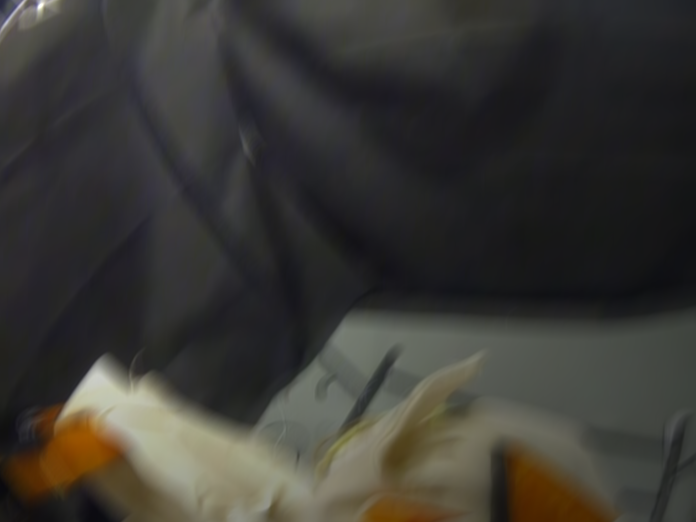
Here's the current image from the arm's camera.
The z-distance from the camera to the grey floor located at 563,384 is 89.8 centimetres.
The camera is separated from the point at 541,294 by 107.9 centimetres.
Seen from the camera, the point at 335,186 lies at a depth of 105.2 centimetres.
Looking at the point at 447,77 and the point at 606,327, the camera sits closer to the point at 447,77.
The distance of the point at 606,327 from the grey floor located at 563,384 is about 25.8 centimetres.
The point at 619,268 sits 90.6 centimetres from the camera.
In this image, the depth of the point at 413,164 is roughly 91.7 centimetres.
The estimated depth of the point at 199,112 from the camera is 87.9 centimetres.
